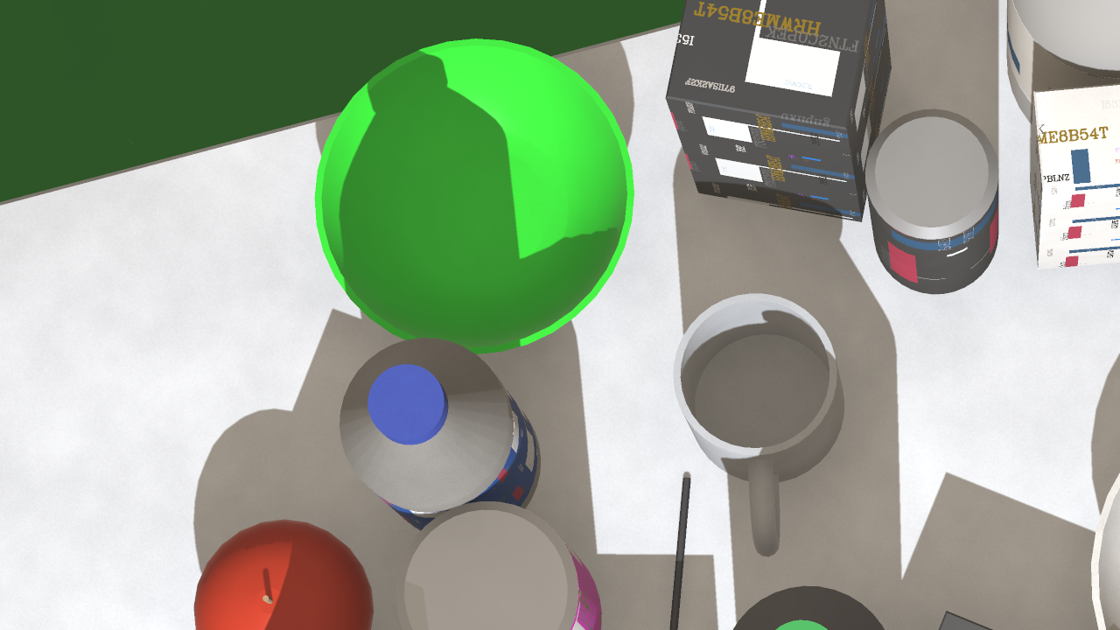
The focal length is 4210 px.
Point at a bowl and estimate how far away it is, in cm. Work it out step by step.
Location: (474, 195)
Endpoints: (319, 163), (630, 225)
Apparent size = √((630 - 319)² + (225 - 163)²) = 317 px
Actual size ≈ 13.6 cm
Depth = focal length × actual size / apparent size = 4210 × 13.6 / 317 = 180.6 cm
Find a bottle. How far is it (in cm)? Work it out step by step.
Location: (437, 431)
Endpoints: (374, 355), (483, 500)
Apparent size = √((483 - 374)² + (500 - 355)²) = 181 px
Actual size ≈ 7.4 cm
Depth = focal length × actual size / apparent size = 4210 × 7.4 / 181 = 172.1 cm
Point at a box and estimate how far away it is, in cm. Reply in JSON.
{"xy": [781, 100], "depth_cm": 162.9}
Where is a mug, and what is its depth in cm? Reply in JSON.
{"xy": [760, 397], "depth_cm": 179.7}
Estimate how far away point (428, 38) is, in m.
2.68
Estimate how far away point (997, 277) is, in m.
1.80
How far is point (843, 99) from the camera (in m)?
1.63
